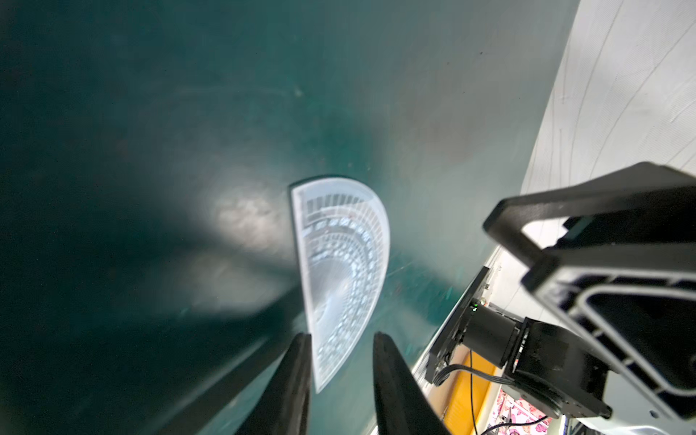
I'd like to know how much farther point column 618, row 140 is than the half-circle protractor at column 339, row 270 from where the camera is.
296 millimeters
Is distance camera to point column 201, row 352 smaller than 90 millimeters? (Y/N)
Y
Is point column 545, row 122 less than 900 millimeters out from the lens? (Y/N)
Y
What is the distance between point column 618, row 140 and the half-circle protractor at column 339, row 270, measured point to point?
558 millimeters
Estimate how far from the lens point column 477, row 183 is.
229 millimeters
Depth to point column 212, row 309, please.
68 millimeters
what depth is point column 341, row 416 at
158 millimeters
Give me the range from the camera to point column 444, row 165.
159 millimeters
